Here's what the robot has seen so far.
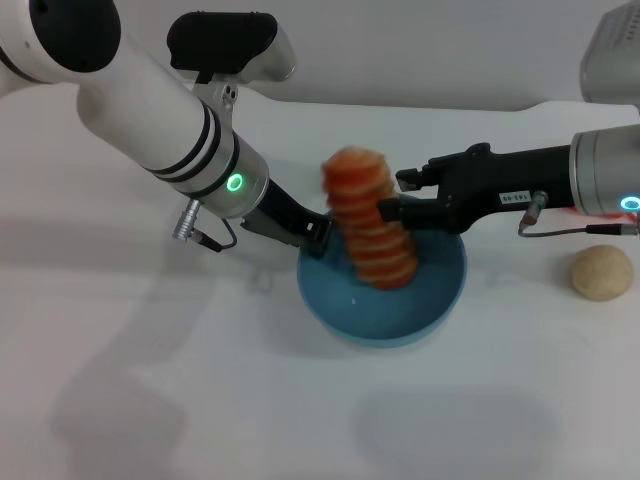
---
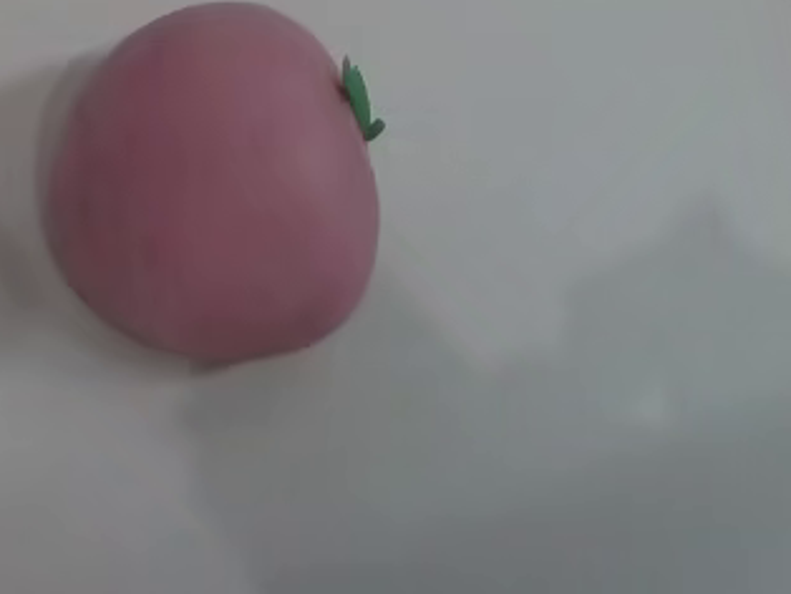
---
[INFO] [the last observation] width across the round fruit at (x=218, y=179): 5.9cm.
